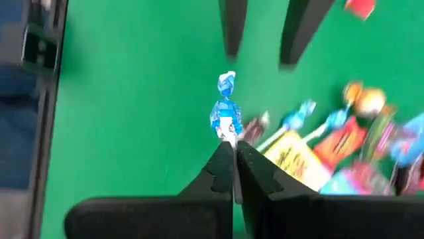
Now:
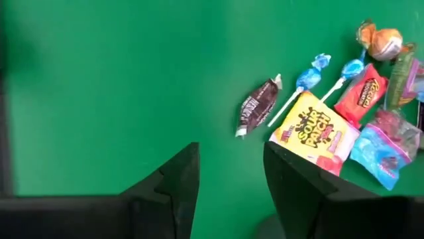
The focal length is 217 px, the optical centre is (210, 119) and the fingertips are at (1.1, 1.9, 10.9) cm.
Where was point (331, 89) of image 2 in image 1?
[314, 132]
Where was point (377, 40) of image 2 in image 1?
[361, 98]
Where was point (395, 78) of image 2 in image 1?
[372, 134]
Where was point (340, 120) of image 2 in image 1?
[316, 161]
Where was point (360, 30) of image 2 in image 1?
[348, 87]
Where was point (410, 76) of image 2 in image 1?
[384, 134]
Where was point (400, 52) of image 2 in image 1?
[381, 112]
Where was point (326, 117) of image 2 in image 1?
[304, 155]
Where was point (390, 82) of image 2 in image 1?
[368, 136]
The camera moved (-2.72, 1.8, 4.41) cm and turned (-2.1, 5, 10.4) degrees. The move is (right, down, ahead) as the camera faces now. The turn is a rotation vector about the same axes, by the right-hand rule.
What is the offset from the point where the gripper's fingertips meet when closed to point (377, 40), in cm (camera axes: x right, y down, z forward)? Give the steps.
Same point in image 1: (361, 98)
Lens distortion: small
Corrected for the turn = (361, 98) rotated by (2.1, -5, -10.4) degrees = (329, 67)
Disparity in x = 329 - 377 = -48 px
Pixels from centre = 329 - 210 = 119 px
Depth = (focal length * move right - pixels from centre * move ahead) / disparity = (217 * (-2.72) - 119 * 4.41) / (-48) = (-590.24 - 524.79) / (-48) = -1115.03 / (-48) = 23.2 cm
Right of the camera ≈ 18.1 cm
Down from the camera ≈ -8.5 cm
From the fingertips = (right, down, depth) - fingertips = (18.1, -8.5, 23.2) - (1.1, 1.9, 10.9) = (17.0, -10.4, 12.3) cm
If I closed now, would that point be between the fingertips? no
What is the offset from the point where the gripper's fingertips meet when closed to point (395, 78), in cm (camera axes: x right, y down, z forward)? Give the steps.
Same point in image 1: (372, 134)
Lens distortion: small
Corrected for the turn = (372, 134) rotated by (2.1, -5, -10.4) degrees = (344, 99)
Disparity in x = 344 - 395 = -51 px
Pixels from centre = 344 - 210 = 134 px
Depth = (focal length * move right - pixels from centre * move ahead) / disparity = (217 * (-2.72) - 134 * 4.41) / (-51) = (-590.24 - 590.94) / (-51) = -1181.18 / (-51) = 23.2 cm
Right of the camera ≈ 20.1 cm
Down from the camera ≈ -4.4 cm
From the fingertips = (right, down, depth) - fingertips = (20.1, -4.4, 23.2) - (1.1, 1.9, 10.9) = (19.0, -6.3, 12.3) cm
If I closed now, would that point be between the fingertips? no
